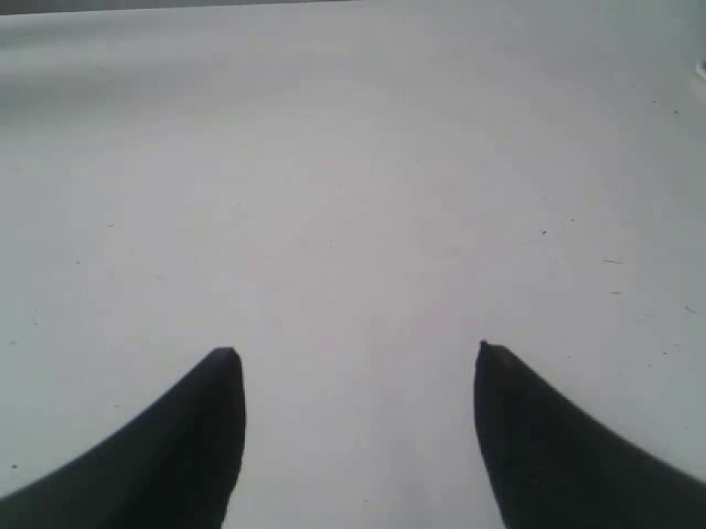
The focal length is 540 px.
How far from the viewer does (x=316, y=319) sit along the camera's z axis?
0.977ft

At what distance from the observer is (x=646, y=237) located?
346 mm

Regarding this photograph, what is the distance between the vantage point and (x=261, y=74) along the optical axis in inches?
20.75

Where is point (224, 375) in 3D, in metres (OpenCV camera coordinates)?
(-0.024, 0.025, 0.101)

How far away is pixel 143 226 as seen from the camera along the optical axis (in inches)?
14.04

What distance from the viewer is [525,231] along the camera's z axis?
0.352 m

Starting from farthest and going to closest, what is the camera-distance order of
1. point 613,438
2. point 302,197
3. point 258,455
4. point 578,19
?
1. point 578,19
2. point 302,197
3. point 258,455
4. point 613,438

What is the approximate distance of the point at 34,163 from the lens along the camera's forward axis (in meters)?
0.408

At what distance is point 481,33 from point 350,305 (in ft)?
1.351

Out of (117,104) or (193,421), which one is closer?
(193,421)

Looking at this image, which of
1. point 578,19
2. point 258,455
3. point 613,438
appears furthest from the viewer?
point 578,19

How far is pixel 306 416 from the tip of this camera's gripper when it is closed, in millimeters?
145

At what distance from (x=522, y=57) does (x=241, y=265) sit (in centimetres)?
37.6

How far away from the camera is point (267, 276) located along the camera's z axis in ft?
1.061

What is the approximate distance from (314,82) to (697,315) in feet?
1.194

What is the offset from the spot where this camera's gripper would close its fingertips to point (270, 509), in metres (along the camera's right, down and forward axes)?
(-0.034, 0.078, 0.102)

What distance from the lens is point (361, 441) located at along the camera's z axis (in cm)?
24.4

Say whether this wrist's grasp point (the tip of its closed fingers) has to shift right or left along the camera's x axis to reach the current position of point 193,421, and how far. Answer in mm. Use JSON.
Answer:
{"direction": "left", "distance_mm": 27}

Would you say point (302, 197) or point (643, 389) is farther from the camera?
point (302, 197)

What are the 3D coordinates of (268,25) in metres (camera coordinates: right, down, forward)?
(-0.093, -0.243, 0.618)

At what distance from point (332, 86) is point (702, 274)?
1.090 feet

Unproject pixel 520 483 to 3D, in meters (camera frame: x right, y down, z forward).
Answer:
(0.029, 0.042, 0.094)

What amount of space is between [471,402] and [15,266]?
0.271 meters

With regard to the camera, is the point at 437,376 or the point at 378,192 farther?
the point at 378,192

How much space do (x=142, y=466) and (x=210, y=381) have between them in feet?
0.084

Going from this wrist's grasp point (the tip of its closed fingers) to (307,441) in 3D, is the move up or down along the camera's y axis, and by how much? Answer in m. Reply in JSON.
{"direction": "down", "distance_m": 0.058}

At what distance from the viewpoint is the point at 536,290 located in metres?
0.314
